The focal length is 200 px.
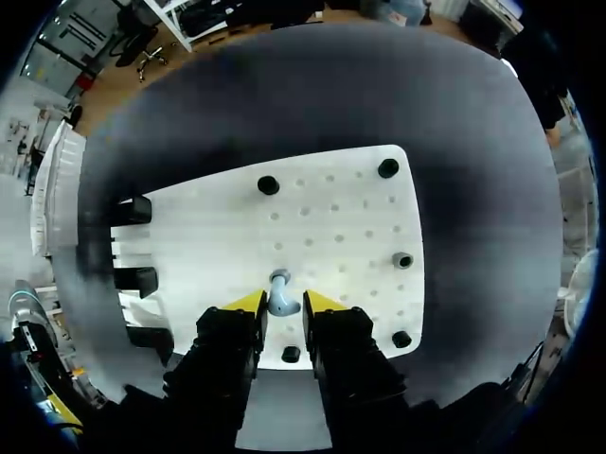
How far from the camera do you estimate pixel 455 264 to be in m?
0.12

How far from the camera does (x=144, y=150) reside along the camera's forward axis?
0.554 feet

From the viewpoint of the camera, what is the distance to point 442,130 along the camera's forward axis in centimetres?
12.2

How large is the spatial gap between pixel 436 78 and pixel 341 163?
15.7 centimetres

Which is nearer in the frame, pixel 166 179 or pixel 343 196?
pixel 343 196

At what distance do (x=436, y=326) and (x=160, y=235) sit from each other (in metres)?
0.25

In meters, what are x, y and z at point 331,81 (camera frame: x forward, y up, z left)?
(0.140, 0.119, -0.034)

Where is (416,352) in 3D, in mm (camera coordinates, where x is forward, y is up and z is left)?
(114, -109, -102)

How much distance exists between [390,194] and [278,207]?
0.250 feet

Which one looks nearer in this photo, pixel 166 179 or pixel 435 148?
pixel 435 148

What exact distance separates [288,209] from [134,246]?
157 mm

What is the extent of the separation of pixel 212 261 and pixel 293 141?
107 mm

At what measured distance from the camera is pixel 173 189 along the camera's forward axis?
0.487 ft

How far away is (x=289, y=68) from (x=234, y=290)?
197mm

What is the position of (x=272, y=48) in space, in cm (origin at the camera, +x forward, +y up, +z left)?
(15.4, 18.3, 2.1)

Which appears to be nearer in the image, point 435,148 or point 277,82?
point 435,148

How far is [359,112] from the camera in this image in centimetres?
13.5

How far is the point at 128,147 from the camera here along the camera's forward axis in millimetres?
176

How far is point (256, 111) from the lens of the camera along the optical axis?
0.488 ft

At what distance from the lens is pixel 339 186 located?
128 mm

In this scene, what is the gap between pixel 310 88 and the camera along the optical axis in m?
0.14
